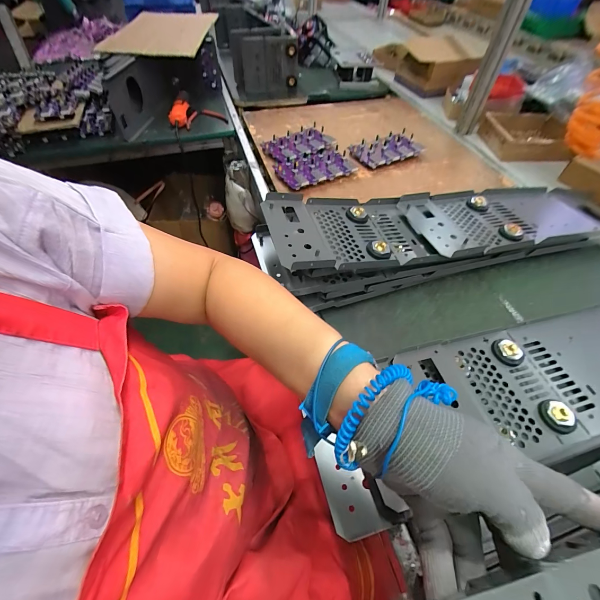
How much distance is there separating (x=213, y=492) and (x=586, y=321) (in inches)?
21.76

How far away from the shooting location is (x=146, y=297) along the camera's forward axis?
0.251m

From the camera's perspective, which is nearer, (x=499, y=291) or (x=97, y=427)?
(x=97, y=427)

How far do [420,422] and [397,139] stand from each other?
854 mm

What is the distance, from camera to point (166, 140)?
88.3 cm

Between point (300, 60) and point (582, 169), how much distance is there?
41.94 inches

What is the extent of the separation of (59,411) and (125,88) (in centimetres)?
106.7

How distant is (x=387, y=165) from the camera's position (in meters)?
0.775

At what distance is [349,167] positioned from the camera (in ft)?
2.482

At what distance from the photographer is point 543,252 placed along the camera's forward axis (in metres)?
0.540

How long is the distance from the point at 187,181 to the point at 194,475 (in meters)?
1.410

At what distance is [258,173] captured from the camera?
2.523ft

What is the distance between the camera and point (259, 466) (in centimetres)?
44.3

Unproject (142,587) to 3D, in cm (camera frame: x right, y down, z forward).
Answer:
(-10.5, 19.2, 20.2)

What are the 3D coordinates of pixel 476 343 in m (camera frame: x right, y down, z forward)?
(0.239, 0.058, 0.409)

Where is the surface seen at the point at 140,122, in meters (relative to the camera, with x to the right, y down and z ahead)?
(-0.489, -0.543, 0.925)

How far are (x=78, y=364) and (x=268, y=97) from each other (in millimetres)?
1053

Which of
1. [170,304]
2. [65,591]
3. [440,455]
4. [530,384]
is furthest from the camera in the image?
[530,384]

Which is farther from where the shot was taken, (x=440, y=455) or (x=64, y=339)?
(x=64, y=339)

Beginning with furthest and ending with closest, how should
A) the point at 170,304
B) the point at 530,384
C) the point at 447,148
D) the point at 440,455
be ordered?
the point at 447,148 → the point at 530,384 → the point at 170,304 → the point at 440,455

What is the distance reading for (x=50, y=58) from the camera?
1.259 metres

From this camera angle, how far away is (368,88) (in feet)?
3.690

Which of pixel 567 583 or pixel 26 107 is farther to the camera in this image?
pixel 26 107
